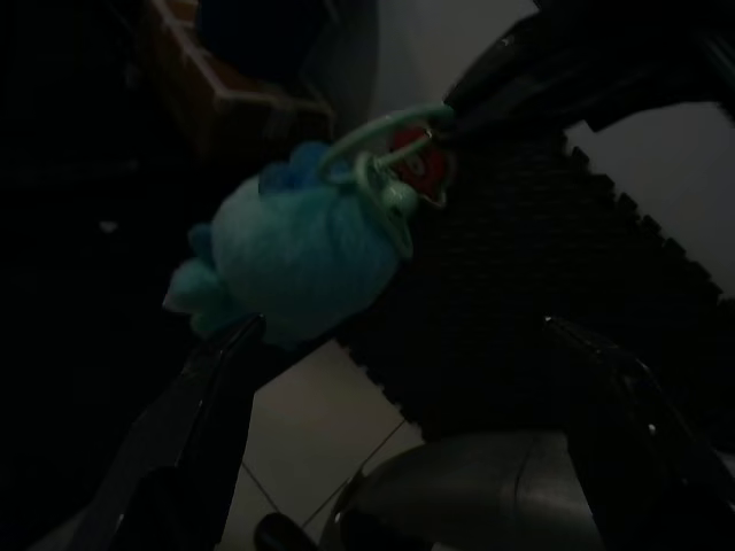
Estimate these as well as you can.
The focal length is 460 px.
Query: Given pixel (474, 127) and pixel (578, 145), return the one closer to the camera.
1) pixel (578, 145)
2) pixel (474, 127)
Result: 2
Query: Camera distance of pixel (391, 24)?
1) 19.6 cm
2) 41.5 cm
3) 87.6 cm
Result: 3
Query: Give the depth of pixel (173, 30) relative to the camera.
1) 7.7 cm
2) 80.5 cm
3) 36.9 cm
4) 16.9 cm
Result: 2
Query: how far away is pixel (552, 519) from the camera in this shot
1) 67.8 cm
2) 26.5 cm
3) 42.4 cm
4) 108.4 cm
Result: 2
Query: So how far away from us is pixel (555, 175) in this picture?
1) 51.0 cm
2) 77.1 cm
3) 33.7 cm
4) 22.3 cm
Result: 2
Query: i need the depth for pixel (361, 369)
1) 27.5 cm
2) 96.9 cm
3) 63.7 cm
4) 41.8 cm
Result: 2
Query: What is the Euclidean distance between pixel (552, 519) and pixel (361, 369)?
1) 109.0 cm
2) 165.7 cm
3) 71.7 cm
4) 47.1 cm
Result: 3
